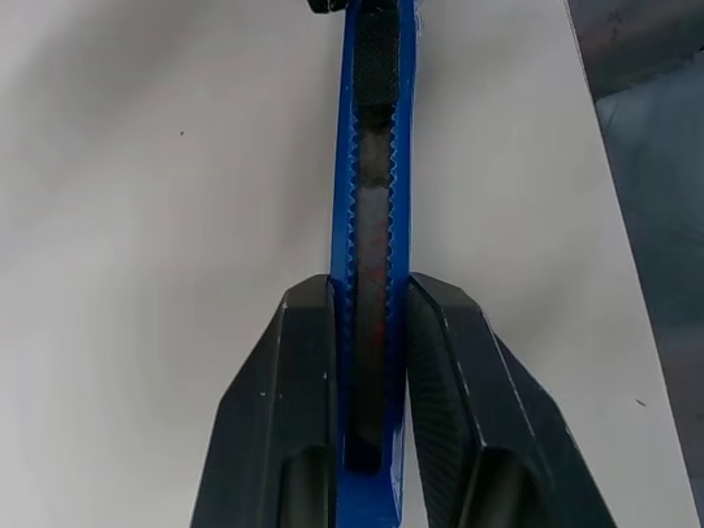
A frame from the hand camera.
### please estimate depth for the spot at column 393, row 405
around 8.9 centimeters

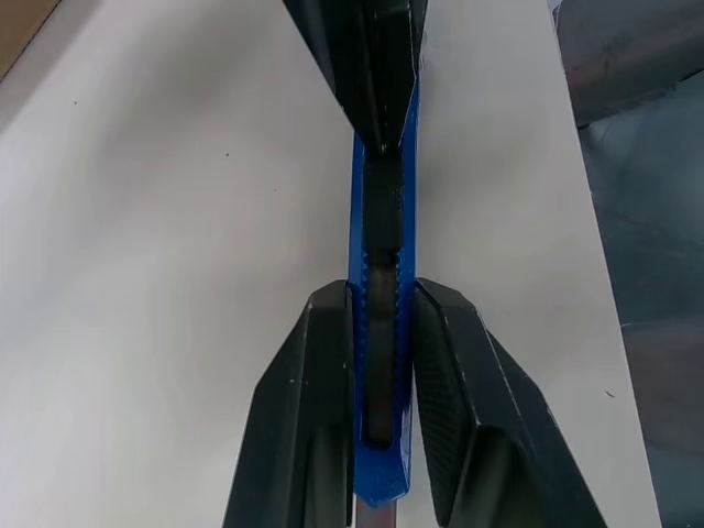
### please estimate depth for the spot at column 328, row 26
around 8.0 centimeters

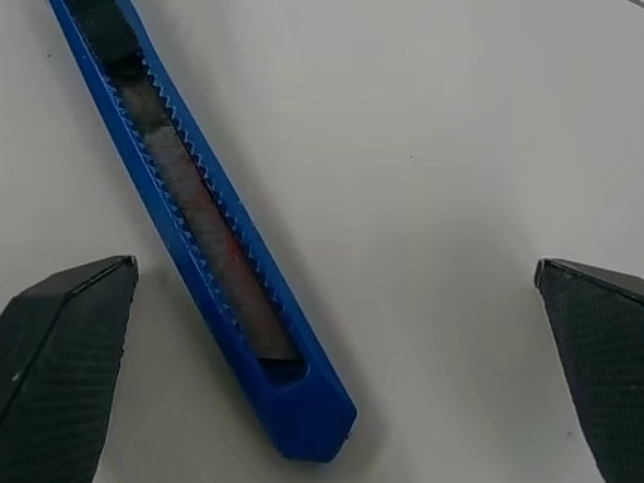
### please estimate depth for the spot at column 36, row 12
around 12.5 centimeters

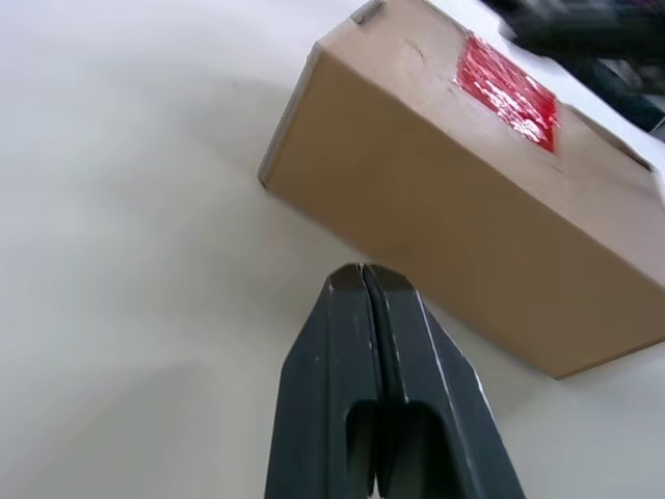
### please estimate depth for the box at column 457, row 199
around 12.4 centimeters

